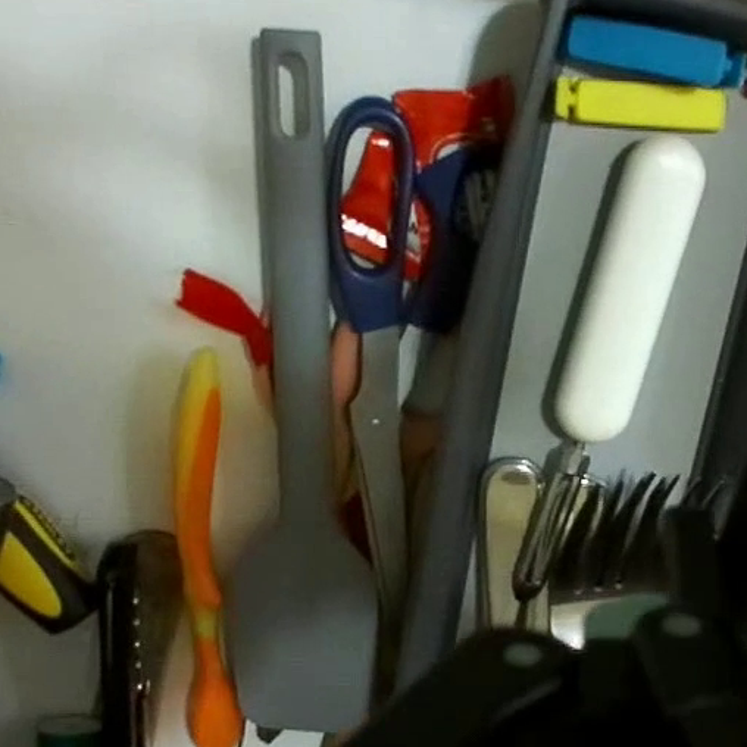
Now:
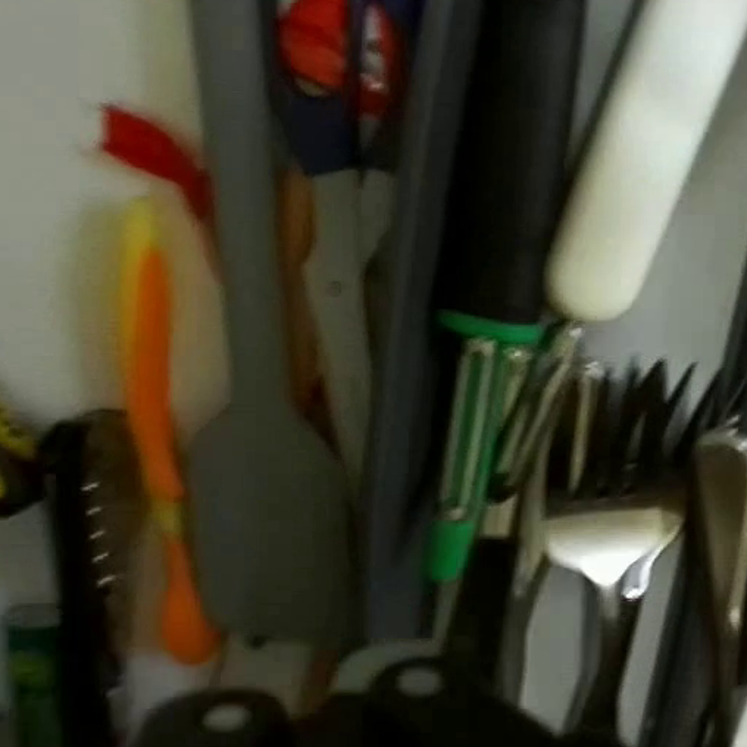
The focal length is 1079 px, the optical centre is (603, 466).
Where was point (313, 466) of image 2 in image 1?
[350, 574]
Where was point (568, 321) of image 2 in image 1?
[577, 442]
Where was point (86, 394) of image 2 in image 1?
[131, 519]
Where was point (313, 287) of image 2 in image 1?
[358, 421]
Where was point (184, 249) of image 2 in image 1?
[241, 390]
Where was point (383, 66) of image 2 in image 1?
[419, 244]
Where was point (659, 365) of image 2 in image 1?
[649, 478]
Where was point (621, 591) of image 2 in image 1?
hidden
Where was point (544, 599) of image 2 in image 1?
hidden
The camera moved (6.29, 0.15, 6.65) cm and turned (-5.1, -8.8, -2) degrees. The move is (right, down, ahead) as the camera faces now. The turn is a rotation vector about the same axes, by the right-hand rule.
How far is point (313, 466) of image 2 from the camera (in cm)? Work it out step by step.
Match in image 1: (350, 574)
Lens distortion: small
With the camera's turn undone = (350, 574) rotated by (5.1, 8.8, 2) degrees = (519, 470)
Disparity in x = 519 - 313 = 206 px
Pixels from centre = 519 - 603 = -84 px
Depth = (focal length * move right - pixels from centre * move ahead) / disparity = (1079 * 6.29 - (-84) * 6.65) / 206 = (6786.91 - (-558.6)) / 206 = 7345.51 / 206 = 35.7 cm
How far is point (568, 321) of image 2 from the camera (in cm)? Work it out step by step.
Match in image 1: (577, 442)
Lens distortion: small
With the camera's turn undone = (577, 442) rotated by (5.1, 8.8, 2) degrees = (747, 347)
Disparity in x = 747 - 568 = 179 px
Pixels from centre = 747 - 603 = 144 px
Depth = (focal length * move right - pixels from centre * move ahead) / disparity = (1079 * 6.29 - 144 * 6.65) / 179 = (6786.91 - 957.6) / 179 = 5829.31 / 179 = 32.6 cm
